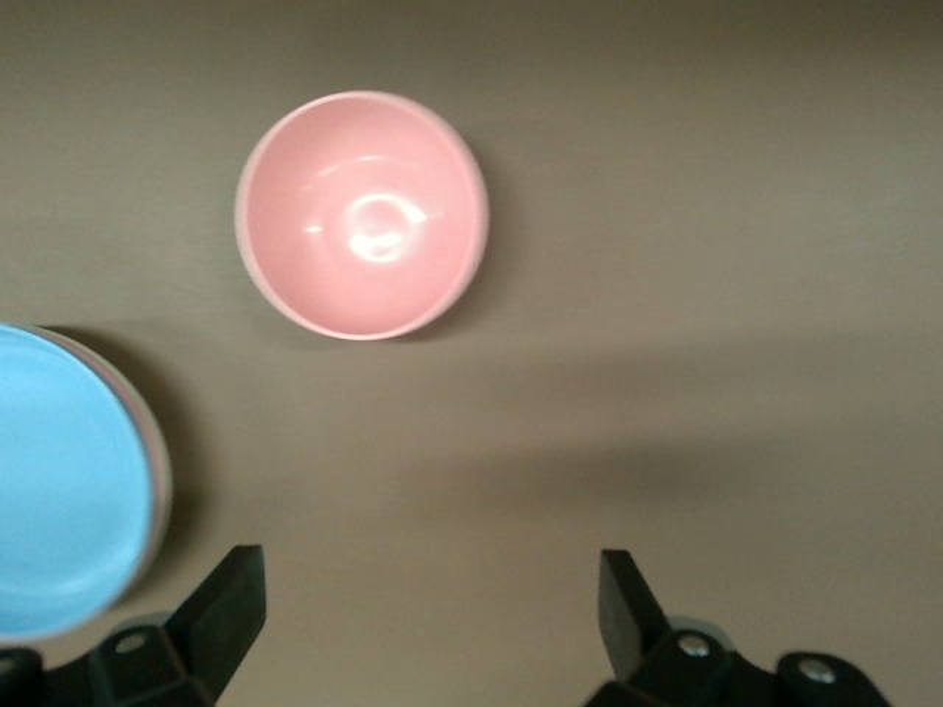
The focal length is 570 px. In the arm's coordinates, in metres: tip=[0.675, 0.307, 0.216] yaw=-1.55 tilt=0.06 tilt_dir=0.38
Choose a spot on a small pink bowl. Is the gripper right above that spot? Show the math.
Small pink bowl: pixel (363, 217)
Where the gripper would land: (463, 426)
Error right in the picture ≈ -0.060 m
Error up in the picture ≈ 0.135 m
Picture right, in the arm's axes = (cos(yaw), sin(yaw)) = (cos(-1.55), sin(-1.55)) = (0.021, -1.000)
Picture up, in the arm's axes = (-sin(yaw), cos(yaw)) = (1.000, 0.021)
Move = error right · picture right + error up · picture up = -0.060 · (0.021, -1.000) + 0.135 · (1.000, 0.021) = (0.134, 0.063) m
Target = tip + move = (0.675, 0.307) + (0.134, 0.063) = (0.809, 0.370) m
Distance to move = √(0.134² + 0.063²) = 0.148 m
Lined up (within 0.02 m)? 0.148 ≥ 0.02, so no
